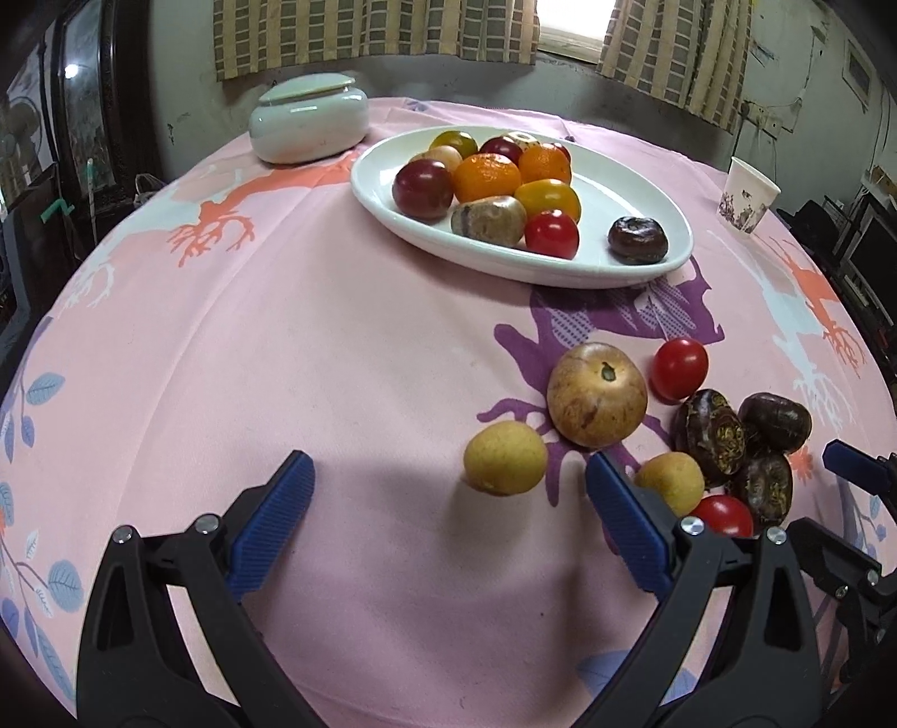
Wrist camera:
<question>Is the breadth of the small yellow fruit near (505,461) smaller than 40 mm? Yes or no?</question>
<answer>Yes.</answer>
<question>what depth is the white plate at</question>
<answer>About 266 mm.</answer>
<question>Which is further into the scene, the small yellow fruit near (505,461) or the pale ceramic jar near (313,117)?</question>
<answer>The pale ceramic jar.</answer>
